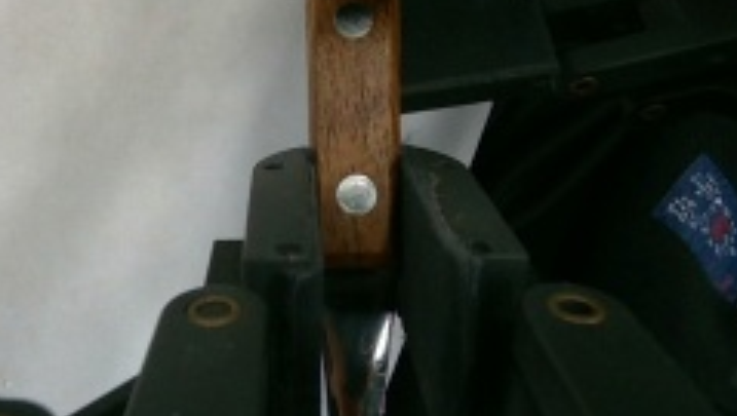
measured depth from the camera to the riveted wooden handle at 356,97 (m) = 0.089
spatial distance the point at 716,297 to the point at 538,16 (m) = 0.163
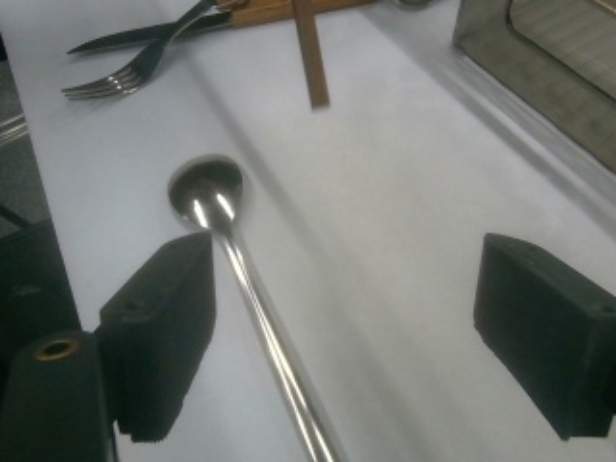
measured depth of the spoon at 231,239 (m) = 0.195
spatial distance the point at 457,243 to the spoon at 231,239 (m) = 0.102
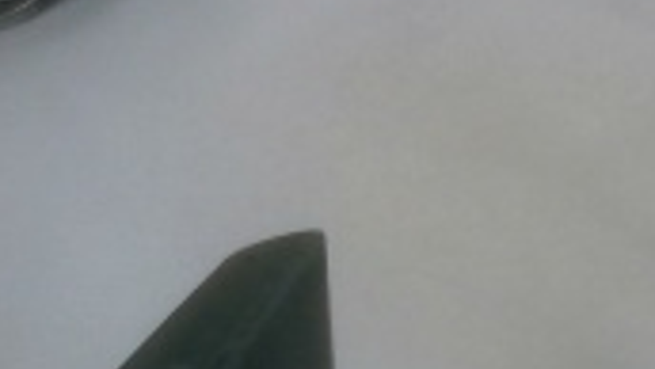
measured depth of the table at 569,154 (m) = 0.204
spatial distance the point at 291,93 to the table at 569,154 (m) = 0.095
